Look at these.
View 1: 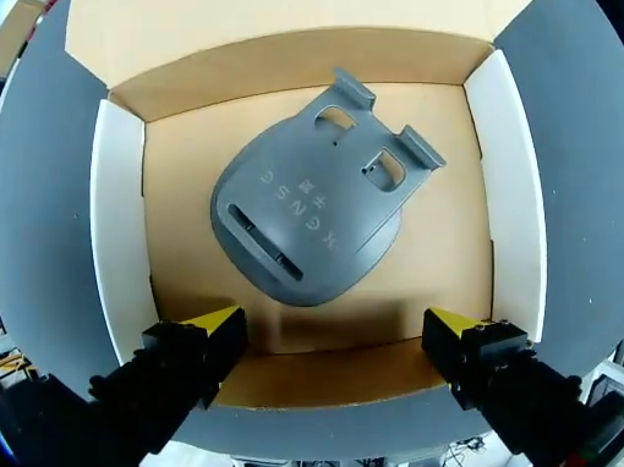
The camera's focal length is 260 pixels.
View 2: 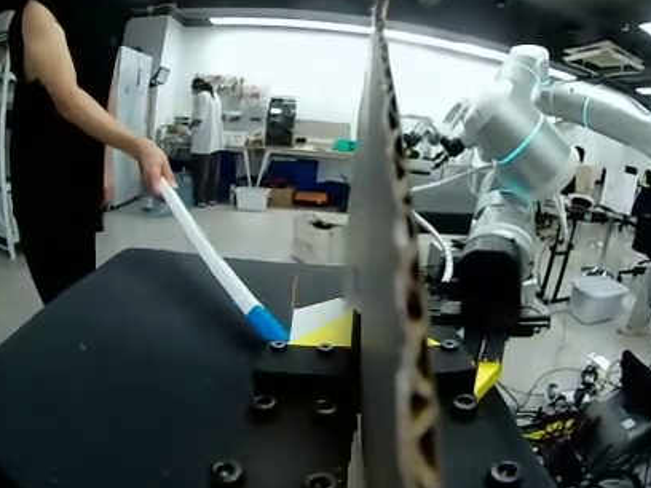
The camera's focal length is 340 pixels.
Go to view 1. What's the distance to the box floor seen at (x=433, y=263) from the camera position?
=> about 11 centimeters
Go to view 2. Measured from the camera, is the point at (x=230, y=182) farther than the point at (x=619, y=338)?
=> yes
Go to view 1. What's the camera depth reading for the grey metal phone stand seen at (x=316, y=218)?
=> about 10 centimeters
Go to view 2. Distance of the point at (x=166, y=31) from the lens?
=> about 363 centimeters
